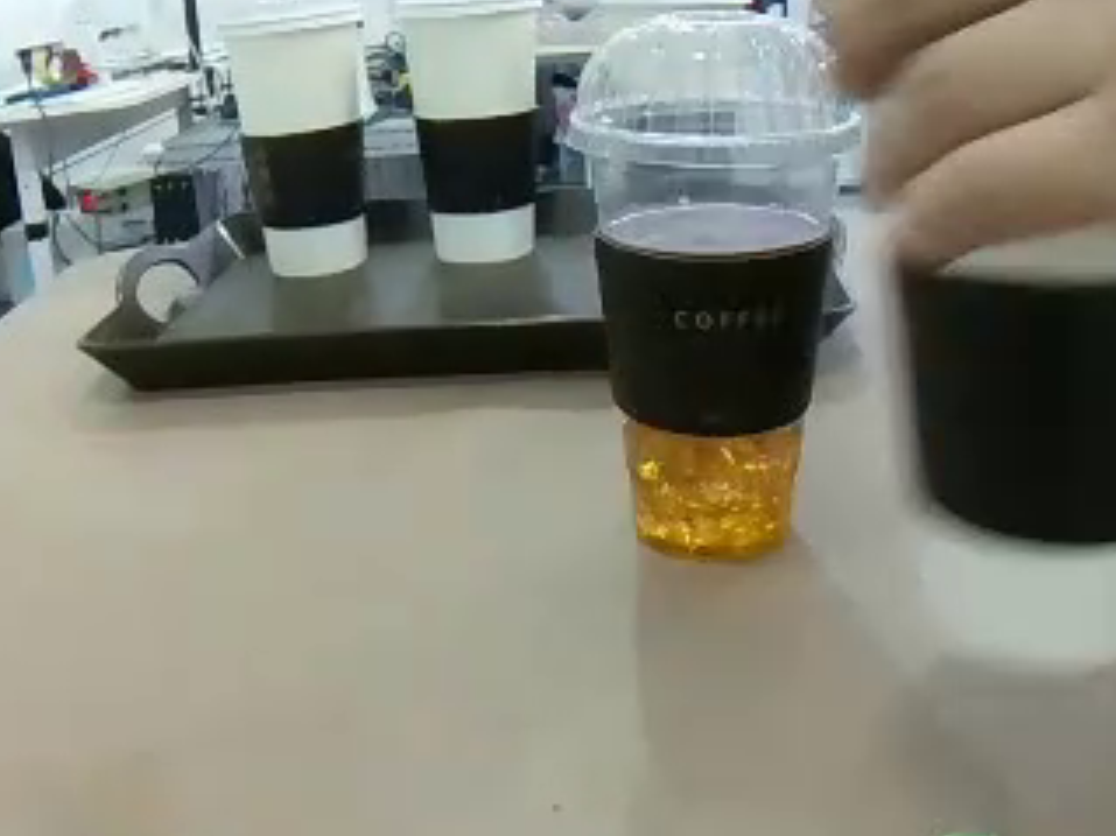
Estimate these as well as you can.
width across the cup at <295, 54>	7.4 cm.
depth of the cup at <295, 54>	68.7 cm.
